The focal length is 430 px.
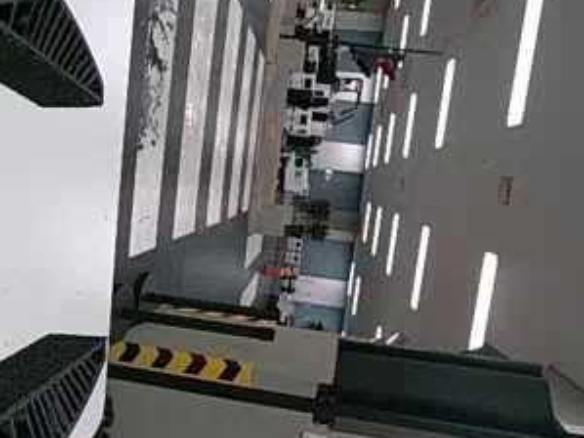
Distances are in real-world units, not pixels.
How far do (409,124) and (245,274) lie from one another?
444.1 cm

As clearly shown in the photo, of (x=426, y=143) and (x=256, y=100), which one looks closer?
(x=256, y=100)

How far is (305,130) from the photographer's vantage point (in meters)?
9.339

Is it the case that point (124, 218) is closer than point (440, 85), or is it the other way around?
point (124, 218)

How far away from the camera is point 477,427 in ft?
4.590

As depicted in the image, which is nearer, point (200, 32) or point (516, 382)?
point (516, 382)

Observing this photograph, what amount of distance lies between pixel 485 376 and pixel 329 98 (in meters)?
8.780

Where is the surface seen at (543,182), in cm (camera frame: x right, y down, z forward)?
(188.6, -27.2, 330.9)

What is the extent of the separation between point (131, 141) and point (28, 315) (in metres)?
1.983

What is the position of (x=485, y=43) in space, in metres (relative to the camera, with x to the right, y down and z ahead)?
(2.204, -2.007, 4.997)

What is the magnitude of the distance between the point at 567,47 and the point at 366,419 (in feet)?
10.507

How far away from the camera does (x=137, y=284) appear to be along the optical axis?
255.8 centimetres

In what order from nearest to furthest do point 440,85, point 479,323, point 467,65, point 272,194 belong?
point 479,323, point 467,65, point 440,85, point 272,194

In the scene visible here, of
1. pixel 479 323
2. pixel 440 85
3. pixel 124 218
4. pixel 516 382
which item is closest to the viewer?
pixel 516 382

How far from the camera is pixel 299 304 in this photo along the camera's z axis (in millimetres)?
13307

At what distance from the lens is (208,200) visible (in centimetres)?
394.6

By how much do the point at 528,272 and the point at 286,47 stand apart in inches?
185.56

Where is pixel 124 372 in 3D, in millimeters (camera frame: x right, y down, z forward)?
(-594, 542, 1454)

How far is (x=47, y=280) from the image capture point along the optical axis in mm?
438

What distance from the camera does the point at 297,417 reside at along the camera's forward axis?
87.63 inches

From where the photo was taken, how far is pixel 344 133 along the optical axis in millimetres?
12634

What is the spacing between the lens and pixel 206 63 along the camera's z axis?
11.051 feet

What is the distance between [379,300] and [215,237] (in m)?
5.580
